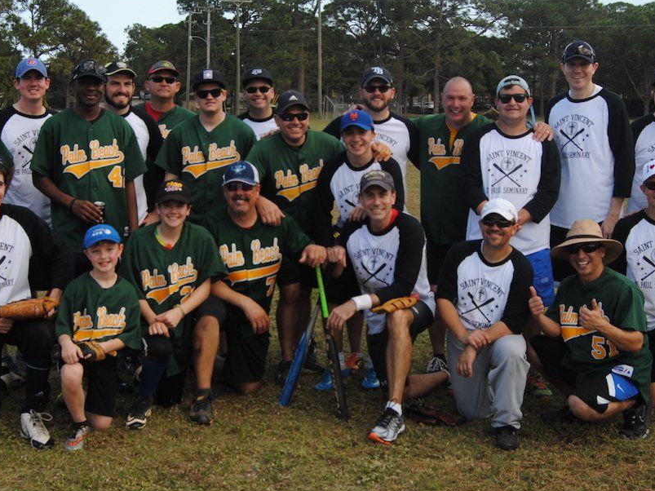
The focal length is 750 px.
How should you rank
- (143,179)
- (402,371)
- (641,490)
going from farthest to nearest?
(143,179) > (402,371) > (641,490)

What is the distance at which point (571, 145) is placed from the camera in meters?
5.61

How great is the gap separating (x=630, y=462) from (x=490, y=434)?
0.85 metres

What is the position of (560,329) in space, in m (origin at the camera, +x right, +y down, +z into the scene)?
(1.54, 0.55, 5.02)

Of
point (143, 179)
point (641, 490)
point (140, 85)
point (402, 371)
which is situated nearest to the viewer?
point (641, 490)

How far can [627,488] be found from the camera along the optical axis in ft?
13.8

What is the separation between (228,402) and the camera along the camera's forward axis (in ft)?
18.2

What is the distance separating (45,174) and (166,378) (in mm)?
1745

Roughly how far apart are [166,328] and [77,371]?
69 cm

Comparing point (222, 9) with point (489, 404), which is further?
point (222, 9)

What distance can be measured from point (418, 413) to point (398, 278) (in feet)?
3.05

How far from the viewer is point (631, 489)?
13.7ft

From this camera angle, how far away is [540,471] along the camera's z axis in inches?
173

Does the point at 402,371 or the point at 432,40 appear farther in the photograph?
the point at 432,40

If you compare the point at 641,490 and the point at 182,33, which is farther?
the point at 182,33

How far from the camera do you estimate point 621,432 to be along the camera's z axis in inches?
192

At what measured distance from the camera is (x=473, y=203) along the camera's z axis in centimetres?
543

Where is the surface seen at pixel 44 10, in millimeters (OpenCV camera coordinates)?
(-22378, -18607, 58804)

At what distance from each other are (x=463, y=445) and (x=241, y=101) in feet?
199

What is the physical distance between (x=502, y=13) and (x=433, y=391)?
64.5 metres

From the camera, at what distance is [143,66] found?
70799mm

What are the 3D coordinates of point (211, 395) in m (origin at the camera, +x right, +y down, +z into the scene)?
(-0.81, 1.05, 5.29)

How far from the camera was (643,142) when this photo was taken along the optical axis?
587 centimetres
